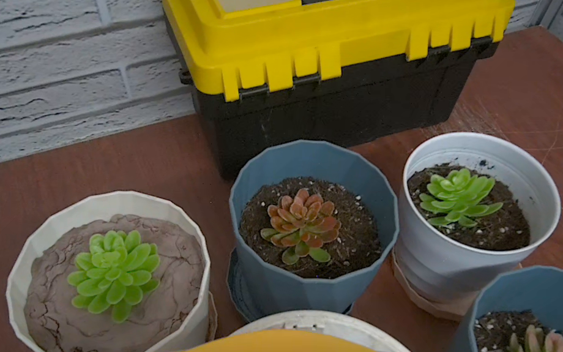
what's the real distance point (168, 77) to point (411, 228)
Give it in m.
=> approx 0.398 m
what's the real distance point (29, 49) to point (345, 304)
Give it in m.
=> approx 0.451 m
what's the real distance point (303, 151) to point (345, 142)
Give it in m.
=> approx 0.173 m
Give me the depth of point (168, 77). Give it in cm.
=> 60.4 cm.
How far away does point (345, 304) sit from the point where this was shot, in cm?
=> Roughly 32.6 cm from the viewpoint.
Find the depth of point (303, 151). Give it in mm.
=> Looks like 393 mm.
